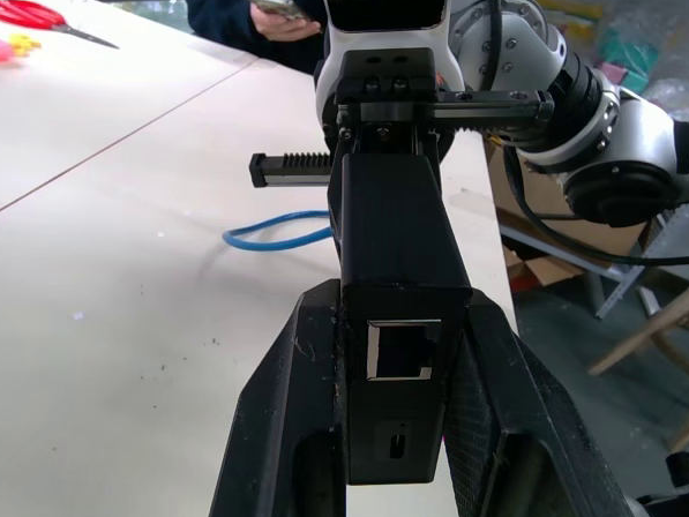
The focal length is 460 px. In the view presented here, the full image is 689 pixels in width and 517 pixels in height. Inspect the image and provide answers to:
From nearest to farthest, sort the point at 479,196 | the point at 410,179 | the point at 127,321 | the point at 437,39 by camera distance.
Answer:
1. the point at 410,179
2. the point at 437,39
3. the point at 127,321
4. the point at 479,196

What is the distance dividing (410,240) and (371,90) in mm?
87

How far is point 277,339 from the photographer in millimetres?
76

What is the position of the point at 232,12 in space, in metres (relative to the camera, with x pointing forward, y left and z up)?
(0.769, 0.191, 0.422)

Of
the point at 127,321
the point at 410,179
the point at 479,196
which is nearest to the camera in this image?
the point at 410,179

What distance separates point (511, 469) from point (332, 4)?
0.156 metres

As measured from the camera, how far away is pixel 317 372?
0.214 ft

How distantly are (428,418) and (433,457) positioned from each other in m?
0.012

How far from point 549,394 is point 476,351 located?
1.2cm

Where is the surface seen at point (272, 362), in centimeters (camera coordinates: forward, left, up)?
(7.0, 1.1, -1.6)

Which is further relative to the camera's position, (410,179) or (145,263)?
(145,263)

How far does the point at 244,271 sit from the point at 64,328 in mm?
112

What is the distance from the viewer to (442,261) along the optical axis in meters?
0.080

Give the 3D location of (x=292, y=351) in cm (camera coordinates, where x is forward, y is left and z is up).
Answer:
(6.9, 0.8, -1.4)

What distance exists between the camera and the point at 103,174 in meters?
0.356

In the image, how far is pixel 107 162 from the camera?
0.371 metres

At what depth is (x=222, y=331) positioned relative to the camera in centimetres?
26.8

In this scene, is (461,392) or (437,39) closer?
(461,392)

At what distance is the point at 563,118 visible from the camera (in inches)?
10.22

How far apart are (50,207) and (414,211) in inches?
12.08

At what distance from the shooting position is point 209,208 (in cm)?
36.1

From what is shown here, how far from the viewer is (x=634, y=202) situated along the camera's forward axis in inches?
10.78

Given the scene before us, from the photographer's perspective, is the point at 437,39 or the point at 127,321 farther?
the point at 127,321
